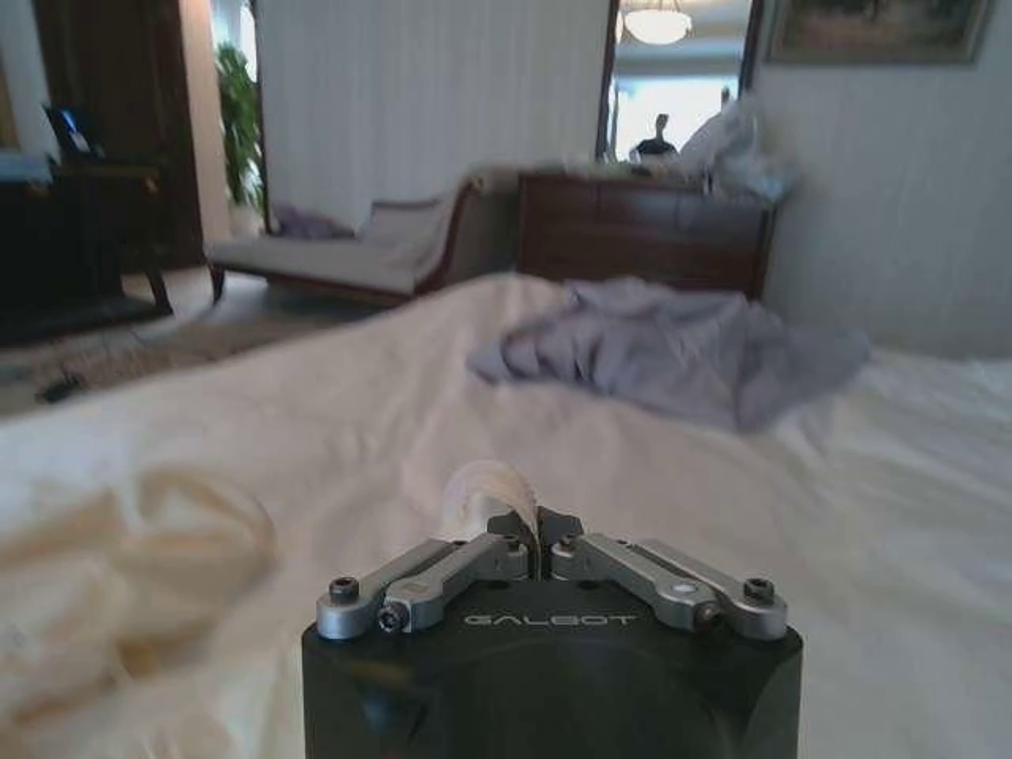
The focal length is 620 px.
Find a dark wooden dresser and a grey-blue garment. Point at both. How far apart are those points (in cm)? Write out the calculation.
Dark wooden dresser: pixel (652, 230), depth: about 273.7 cm
Grey-blue garment: pixel (698, 356), depth: about 83.9 cm
Offset in the image plane: about 76.2 cm
Depth offset = 273.7 - 83.9 = 189.8 cm
Straight-line distance = sqrt(offset in the image plane^2 + depth offset^2) = sqrt(76.2^2 + 189.8^2) = 204.5 cm
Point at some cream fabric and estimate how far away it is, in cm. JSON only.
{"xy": [870, 505], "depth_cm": 58.4}
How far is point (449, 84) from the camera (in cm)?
348.4
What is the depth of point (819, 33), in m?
2.660
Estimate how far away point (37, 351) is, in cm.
272.1
